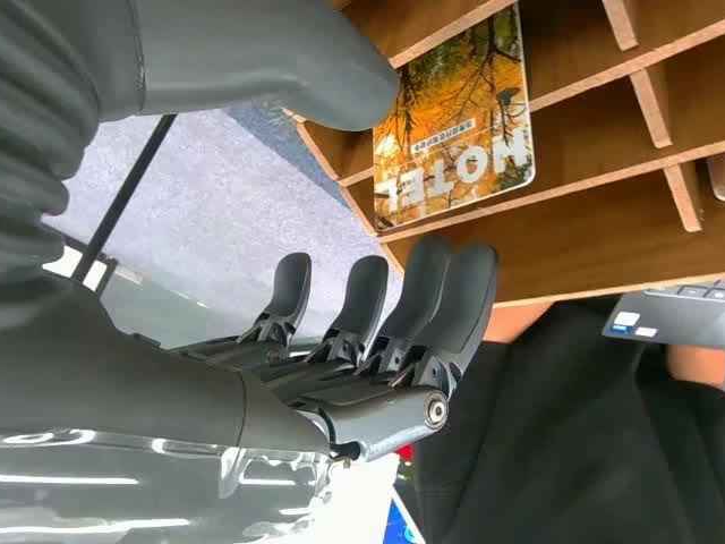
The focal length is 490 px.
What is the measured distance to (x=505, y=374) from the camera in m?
0.672

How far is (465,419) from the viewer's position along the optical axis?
655mm

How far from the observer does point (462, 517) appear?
0.613 meters

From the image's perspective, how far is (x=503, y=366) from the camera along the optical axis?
67.9 centimetres

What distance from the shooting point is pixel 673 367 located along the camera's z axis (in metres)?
0.670
